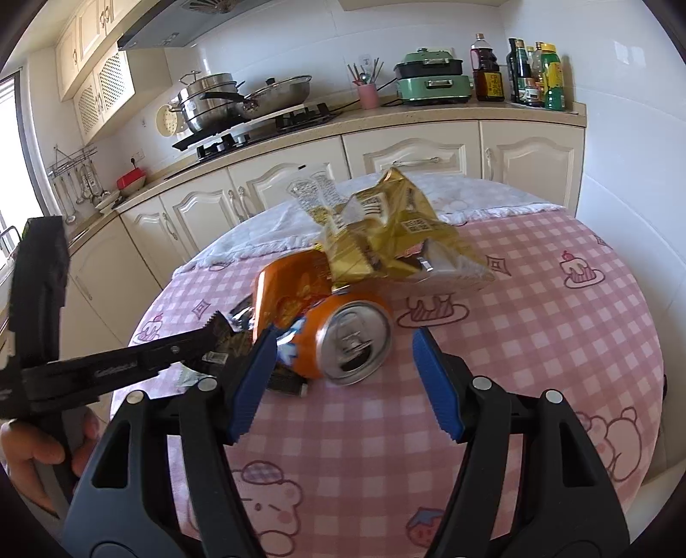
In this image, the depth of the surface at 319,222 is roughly 29.4 centimeters.
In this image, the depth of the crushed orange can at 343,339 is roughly 14.4 centimeters.
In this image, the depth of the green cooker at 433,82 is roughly 64.3 centimeters.
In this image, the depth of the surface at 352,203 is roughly 18.7 centimeters.
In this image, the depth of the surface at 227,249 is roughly 35.2 centimeters.
